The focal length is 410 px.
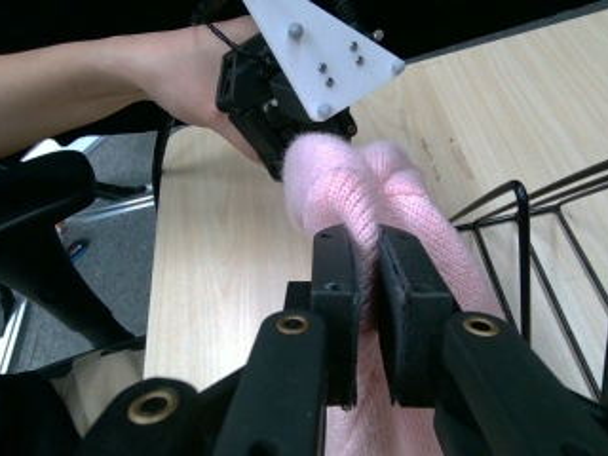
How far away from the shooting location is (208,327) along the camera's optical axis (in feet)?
1.062

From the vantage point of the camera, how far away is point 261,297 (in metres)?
0.326

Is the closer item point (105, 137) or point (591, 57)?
point (591, 57)

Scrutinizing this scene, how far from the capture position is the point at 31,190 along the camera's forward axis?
397mm

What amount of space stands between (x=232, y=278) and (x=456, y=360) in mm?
288

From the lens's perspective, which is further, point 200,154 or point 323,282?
point 200,154

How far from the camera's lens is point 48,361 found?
1203 mm

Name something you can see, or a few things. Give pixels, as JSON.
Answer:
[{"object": "pink cloth", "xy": [365, 204]}]

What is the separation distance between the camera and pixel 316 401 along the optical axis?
0.055 m

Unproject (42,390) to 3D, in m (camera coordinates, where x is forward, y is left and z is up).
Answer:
(0.421, 0.263, -0.164)

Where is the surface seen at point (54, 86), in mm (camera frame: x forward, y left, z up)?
(293, 175, 99)

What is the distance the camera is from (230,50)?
9.03 inches

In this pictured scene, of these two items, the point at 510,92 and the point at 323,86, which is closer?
the point at 323,86

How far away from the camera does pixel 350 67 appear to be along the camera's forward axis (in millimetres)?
193

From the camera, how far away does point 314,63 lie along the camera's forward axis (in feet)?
0.622

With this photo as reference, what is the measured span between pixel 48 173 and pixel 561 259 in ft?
1.489

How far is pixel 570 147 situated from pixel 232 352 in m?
0.315

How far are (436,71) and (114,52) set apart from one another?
0.982 feet
